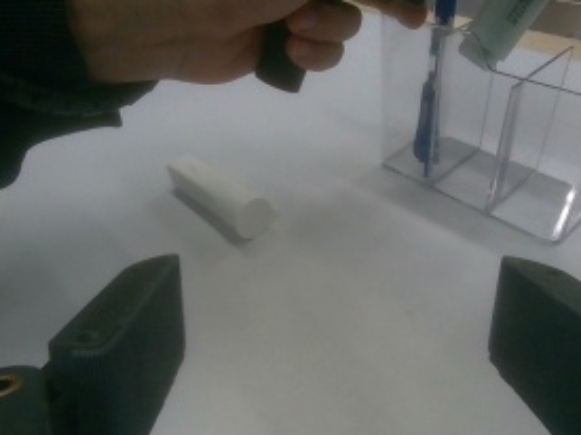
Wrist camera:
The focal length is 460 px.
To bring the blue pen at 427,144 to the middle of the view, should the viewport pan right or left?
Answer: right
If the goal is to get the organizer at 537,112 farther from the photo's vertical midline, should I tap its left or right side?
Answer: left
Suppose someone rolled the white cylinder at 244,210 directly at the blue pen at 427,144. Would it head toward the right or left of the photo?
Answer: right
